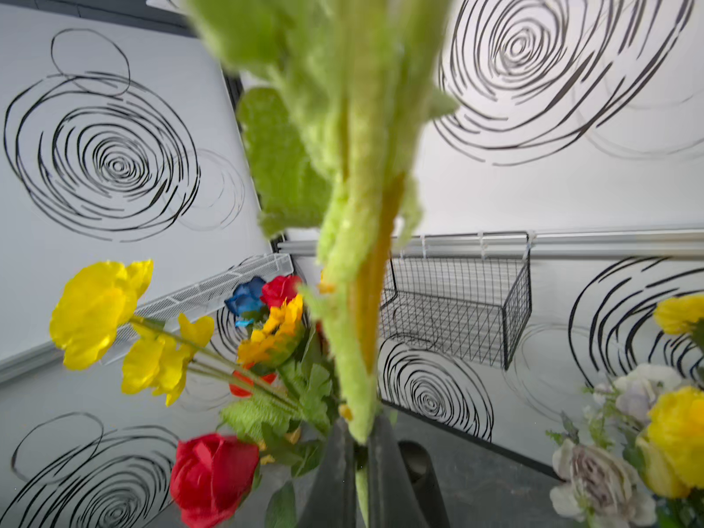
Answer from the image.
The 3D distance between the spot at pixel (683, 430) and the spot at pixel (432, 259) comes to 40.6 cm.
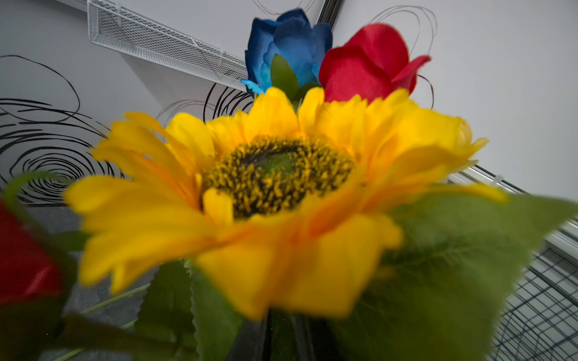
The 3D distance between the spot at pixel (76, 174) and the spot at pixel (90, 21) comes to 34.6 cm.
